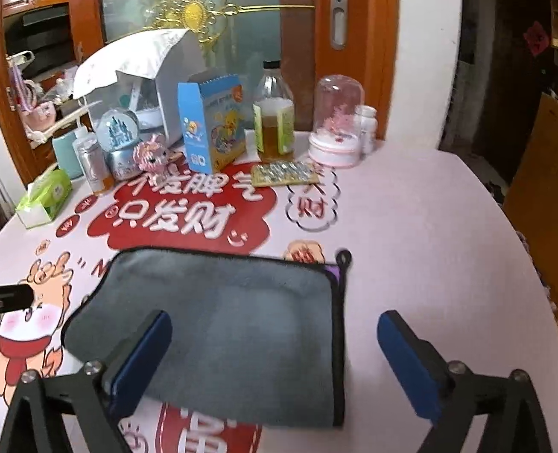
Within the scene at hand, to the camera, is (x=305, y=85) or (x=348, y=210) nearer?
(x=348, y=210)

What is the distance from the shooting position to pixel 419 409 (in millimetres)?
63

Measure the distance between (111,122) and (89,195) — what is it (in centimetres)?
16.5

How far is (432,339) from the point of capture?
0.229 metres

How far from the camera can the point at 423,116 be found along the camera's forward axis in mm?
551

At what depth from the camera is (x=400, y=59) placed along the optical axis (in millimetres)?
470

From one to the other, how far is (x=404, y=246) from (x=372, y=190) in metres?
0.137

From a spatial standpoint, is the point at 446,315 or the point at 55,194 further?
the point at 55,194

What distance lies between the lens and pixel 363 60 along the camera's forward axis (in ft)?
1.649

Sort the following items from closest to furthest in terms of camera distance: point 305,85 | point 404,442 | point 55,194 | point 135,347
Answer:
point 135,347, point 404,442, point 55,194, point 305,85

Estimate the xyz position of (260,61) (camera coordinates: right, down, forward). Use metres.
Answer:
(-0.046, -0.432, 0.581)

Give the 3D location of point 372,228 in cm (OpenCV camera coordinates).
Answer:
(13.5, 0.2, 36.1)

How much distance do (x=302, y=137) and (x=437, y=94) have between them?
0.373 meters

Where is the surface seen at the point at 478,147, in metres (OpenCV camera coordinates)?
(2.400, -0.976, 2.358)

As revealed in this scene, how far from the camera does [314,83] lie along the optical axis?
57.9 centimetres

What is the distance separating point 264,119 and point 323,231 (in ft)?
0.759

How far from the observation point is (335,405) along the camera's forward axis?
17.8 cm

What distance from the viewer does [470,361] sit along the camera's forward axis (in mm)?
201

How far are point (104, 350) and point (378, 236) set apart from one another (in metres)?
0.367

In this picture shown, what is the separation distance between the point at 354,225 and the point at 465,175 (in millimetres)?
375

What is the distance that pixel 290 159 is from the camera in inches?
19.93

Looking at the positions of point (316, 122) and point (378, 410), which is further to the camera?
point (316, 122)

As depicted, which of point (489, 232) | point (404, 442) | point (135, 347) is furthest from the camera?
point (489, 232)
